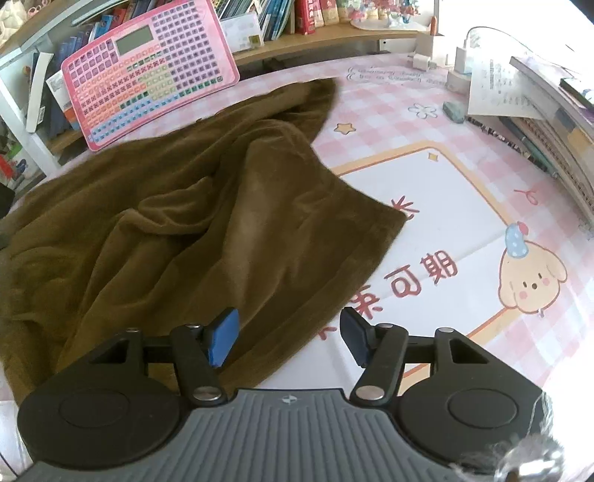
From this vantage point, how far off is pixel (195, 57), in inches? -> 15.4 in
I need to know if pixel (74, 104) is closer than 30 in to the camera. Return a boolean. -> true
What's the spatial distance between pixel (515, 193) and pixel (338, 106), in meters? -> 0.253 m
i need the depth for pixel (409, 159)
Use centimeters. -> 26.7 cm
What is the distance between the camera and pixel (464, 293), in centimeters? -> 18.3 cm
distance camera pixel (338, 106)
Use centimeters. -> 34.2 cm
